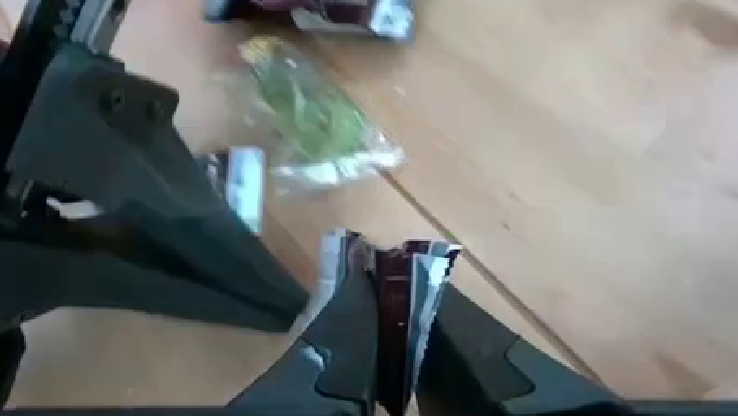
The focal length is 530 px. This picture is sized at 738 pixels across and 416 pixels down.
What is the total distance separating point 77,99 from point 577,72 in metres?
0.12

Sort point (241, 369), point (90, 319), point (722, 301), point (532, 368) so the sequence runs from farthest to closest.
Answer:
1. point (90, 319)
2. point (241, 369)
3. point (722, 301)
4. point (532, 368)

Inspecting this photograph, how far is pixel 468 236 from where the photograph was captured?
5.42 inches

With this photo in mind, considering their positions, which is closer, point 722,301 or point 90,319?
point 722,301

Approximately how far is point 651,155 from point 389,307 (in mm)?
83

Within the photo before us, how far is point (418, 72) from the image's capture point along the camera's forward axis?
0.532 feet

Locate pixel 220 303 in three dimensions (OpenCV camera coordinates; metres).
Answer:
(-0.038, 0.024, 0.134)

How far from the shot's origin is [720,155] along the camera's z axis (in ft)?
0.39

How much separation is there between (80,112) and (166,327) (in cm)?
8.1

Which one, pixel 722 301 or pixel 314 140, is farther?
pixel 314 140

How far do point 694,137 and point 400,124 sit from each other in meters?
0.07

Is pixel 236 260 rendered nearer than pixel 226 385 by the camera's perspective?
Yes

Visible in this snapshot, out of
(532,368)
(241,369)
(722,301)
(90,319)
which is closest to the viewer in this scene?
(532,368)

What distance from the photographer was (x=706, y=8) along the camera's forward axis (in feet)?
0.43

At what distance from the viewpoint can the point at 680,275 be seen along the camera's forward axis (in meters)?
0.12

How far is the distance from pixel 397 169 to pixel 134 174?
0.232ft

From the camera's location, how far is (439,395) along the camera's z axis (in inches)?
3.18

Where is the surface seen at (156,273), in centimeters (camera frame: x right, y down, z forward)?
(-5.3, 1.6, 13.0)

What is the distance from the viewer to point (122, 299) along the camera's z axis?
0.13 meters

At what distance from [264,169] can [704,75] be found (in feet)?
0.41

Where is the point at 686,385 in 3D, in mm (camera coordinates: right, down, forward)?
(64, 36, 108)

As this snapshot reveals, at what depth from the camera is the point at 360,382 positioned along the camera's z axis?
0.207 ft

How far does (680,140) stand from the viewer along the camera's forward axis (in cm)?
12.5
